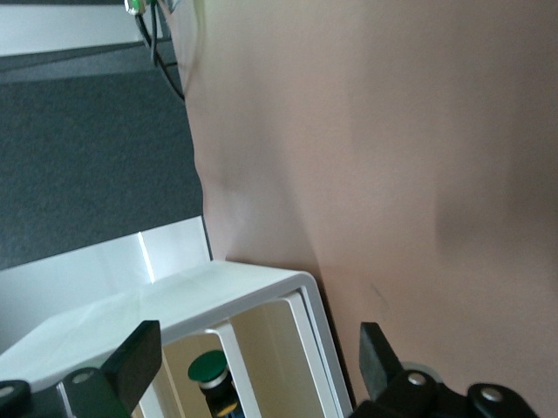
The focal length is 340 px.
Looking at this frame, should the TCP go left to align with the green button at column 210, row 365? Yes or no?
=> Yes
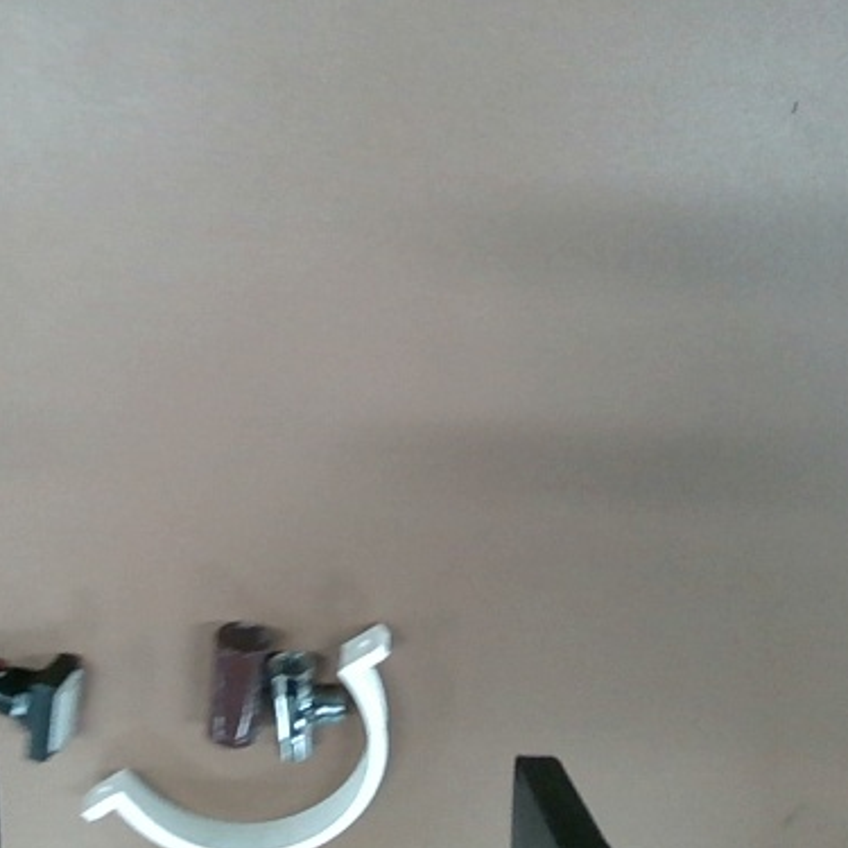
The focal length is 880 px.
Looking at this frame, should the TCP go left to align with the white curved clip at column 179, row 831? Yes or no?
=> Yes
